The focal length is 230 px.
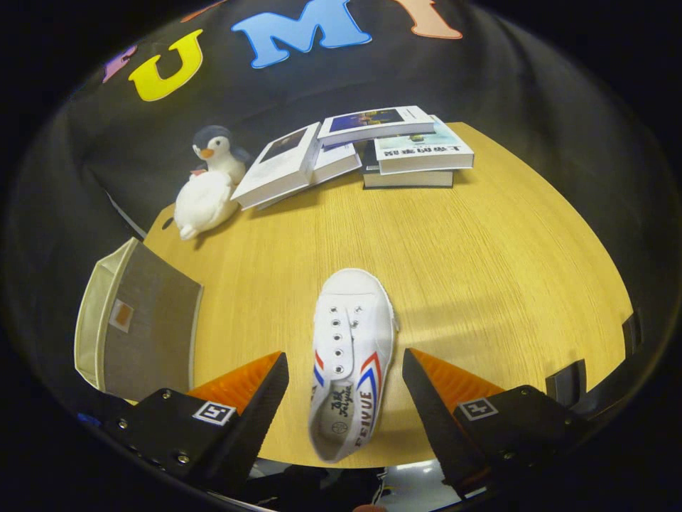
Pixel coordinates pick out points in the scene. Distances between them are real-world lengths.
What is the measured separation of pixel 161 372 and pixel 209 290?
0.649 feet

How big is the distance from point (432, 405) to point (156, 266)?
1.245 ft

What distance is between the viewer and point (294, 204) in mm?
433

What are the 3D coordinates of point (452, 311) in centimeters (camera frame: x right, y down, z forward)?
(12.5, 7.1, 23.4)

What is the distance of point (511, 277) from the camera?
23.2 cm

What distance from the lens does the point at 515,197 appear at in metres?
0.302

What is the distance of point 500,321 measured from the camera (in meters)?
0.207

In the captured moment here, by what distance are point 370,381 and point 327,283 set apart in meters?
0.126

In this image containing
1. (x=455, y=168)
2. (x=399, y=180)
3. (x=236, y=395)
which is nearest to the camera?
(x=236, y=395)

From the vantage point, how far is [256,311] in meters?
0.316

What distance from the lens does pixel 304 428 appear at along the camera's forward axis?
194 millimetres

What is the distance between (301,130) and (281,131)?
16.4 cm

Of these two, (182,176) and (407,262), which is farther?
(182,176)

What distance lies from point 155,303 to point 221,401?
278mm

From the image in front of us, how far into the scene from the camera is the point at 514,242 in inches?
10.18

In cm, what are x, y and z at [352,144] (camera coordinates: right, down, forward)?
(2.1, -25.6, 41.6)

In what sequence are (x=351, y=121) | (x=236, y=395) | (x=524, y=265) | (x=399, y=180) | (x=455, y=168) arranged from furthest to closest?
1. (x=351, y=121)
2. (x=399, y=180)
3. (x=455, y=168)
4. (x=524, y=265)
5. (x=236, y=395)

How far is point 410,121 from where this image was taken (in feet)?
1.201

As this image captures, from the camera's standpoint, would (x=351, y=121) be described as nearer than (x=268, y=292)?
No

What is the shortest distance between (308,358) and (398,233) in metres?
0.226

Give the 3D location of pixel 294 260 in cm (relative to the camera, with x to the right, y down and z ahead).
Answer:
(-7.1, 0.8, 35.2)

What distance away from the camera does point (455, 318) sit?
0.227 m

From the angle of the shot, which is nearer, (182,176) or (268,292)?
(268,292)
